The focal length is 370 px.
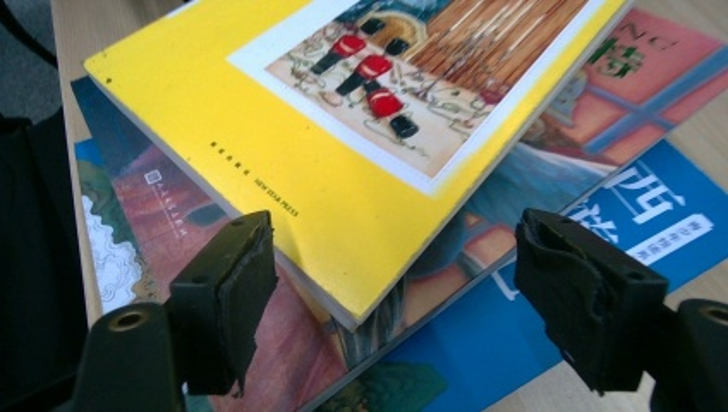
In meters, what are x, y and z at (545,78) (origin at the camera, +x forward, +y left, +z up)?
(0.135, -0.066, 0.046)

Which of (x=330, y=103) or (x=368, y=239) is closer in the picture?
(x=368, y=239)

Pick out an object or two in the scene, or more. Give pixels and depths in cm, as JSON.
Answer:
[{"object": "yellow book", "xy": [344, 129], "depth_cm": 13.0}, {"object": "blue book", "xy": [653, 224], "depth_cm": 14.9}, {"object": "reddish book", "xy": [198, 232], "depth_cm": 12.6}]

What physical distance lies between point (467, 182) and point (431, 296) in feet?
0.121

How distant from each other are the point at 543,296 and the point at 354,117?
0.273ft

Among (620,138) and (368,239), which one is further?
(620,138)

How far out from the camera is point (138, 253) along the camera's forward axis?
141 mm

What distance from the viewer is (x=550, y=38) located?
0.144 meters

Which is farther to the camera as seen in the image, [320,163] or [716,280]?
[716,280]

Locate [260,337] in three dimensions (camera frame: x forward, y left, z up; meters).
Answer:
(0.110, 0.031, -0.039)

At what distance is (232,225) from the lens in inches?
3.32

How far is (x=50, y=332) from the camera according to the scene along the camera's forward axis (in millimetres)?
202

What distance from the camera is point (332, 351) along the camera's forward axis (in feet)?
0.354

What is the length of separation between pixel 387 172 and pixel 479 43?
2.78 inches

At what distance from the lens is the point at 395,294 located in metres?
0.115

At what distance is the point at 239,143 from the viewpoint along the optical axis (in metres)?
0.128

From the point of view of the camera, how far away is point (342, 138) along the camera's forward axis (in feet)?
0.419

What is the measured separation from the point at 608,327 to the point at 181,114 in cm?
13.9
